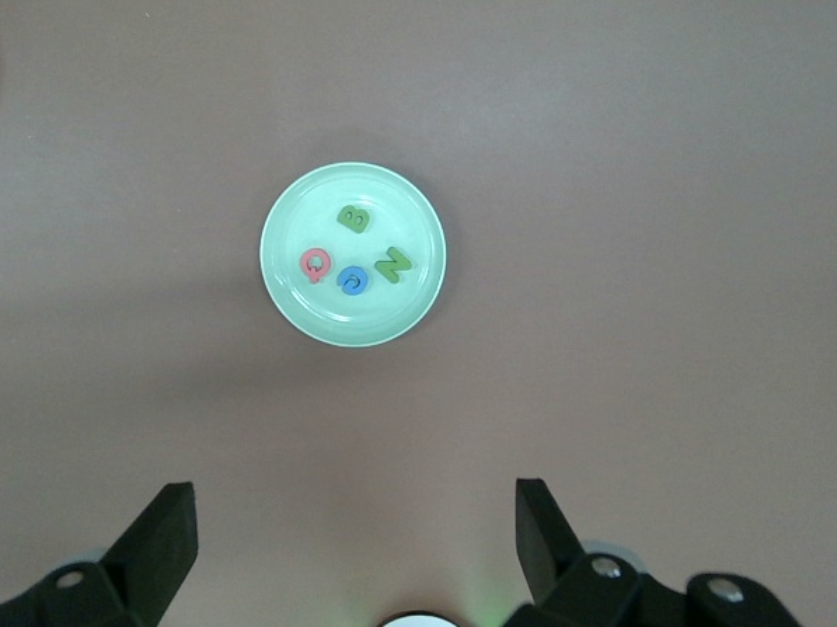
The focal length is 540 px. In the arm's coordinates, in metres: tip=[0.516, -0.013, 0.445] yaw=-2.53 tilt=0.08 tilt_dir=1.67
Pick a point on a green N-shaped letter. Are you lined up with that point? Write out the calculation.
Green N-shaped letter: at (398, 263)
Going straight down, the gripper lands at: (393, 271)
Error right in the image ≈ 0.006 m
Error up in the image ≈ 0.009 m
Image right, in the arm's axes = (cos(yaw), sin(yaw)) = (cos(-2.53), sin(-2.53)) = (-0.819, -0.574)
Image up, in the arm's axes = (-sin(yaw), cos(yaw)) = (0.574, -0.819)
Move = error right · image right + error up · image up = 0.006 · (-0.819, -0.574) + 0.009 · (0.574, -0.819) = (0.000, -0.011) m
Goal = tip + move = (0.516, -0.013) + (0.000, -0.011) = (0.516, -0.024) m
Distance to move = √(0.000² + (-0.011)²) = 0.011 m
Lined up (within 0.02 m)? 0.011 < 0.02, so yes
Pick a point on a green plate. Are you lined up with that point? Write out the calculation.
Green plate: at (352, 240)
Going straight down, the gripper lands at: (393, 271)
Error right in the image ≈ -0.044 m
Error up in the image ≈ 0.035 m
Image right, in the arm's axes = (cos(yaw), sin(yaw)) = (cos(-2.53), sin(-2.53)) = (-0.819, -0.574)
Image up, in the arm's axes = (-sin(yaw), cos(yaw)) = (0.574, -0.819)
Move = error right · image right + error up · image up = -0.044 · (-0.819, -0.574) + 0.035 · (0.574, -0.819) = (0.056, -0.003) m
Goal = tip + move = (0.516, -0.013) + (0.056, -0.003) = (0.572, -0.016) m
Distance to move = √(0.056² + (-0.003)²) = 0.056 m
Lined up (within 0.02 m)? 0.056 ≥ 0.02, so no
